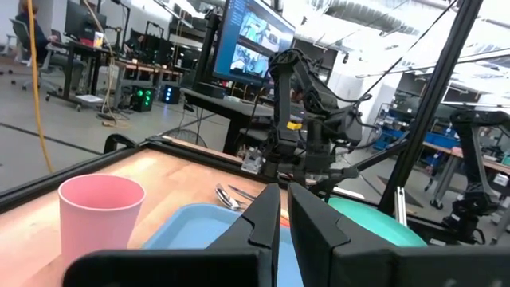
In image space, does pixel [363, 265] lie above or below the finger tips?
Below.
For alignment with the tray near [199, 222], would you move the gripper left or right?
Left!
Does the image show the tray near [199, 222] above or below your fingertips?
Below.
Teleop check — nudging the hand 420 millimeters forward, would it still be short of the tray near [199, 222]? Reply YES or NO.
NO.
